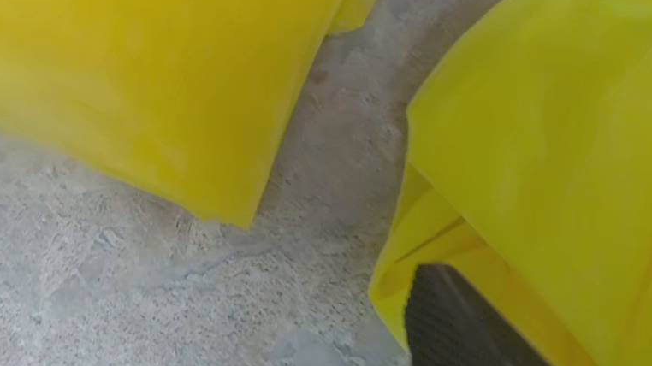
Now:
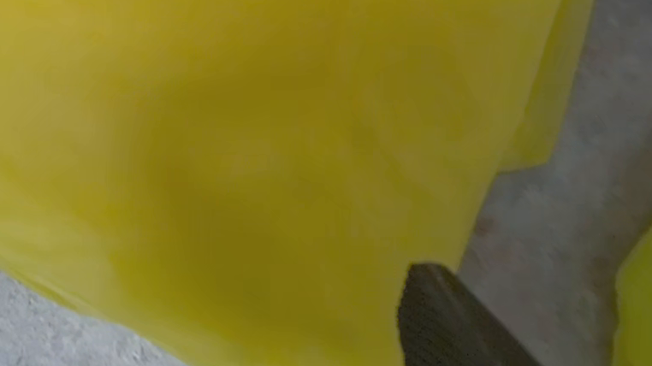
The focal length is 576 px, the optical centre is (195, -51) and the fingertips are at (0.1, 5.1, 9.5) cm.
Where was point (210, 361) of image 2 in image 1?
[107, 162]
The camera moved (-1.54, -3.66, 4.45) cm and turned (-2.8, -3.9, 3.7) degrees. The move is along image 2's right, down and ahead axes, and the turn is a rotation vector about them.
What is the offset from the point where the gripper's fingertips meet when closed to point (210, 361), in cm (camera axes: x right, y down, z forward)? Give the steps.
In image 1: (107, 162)
Lens distortion: small
With the camera's turn undone = (107, 162) rotated by (2.8, 3.9, -3.7) degrees = (161, 133)
Shift in y = 133 - 361 = -228 px
Pixels from centre = 133 - (-51) = 184 px
Depth = (focal length · move down - pixels from centre · move ahead) / shift = (576 · (-3.66) - 184 · 4.45) / (-228) = (-2108.16 - 818.8) / (-228) = -2926.96 / (-228) = 12.8 cm
Right of the camera ≈ 0.3 cm
Down from the camera ≈ 8.5 cm
From the fingertips = (right, down, depth) - fingertips = (0.3, 8.5, 12.8) - (0.1, 5.1, 9.5) = (0.2, 3.4, 3.3) cm
Would closing now pinch that exact spot? no
